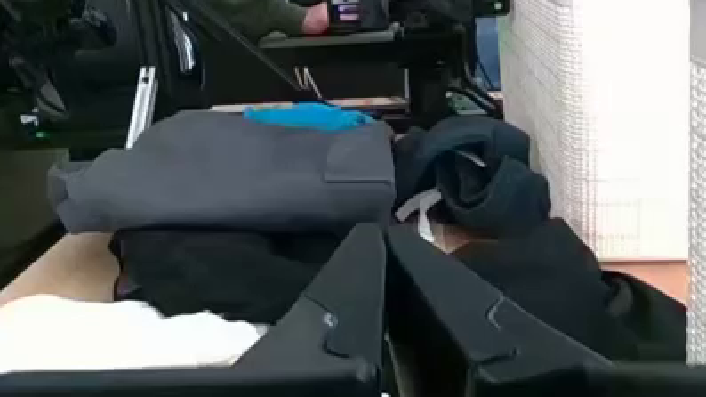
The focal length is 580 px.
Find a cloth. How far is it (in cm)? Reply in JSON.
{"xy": [217, 171], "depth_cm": 45.7}
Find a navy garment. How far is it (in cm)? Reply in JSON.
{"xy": [463, 157], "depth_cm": 47.9}
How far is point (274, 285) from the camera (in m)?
0.379
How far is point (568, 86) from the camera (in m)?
0.395
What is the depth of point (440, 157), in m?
0.482
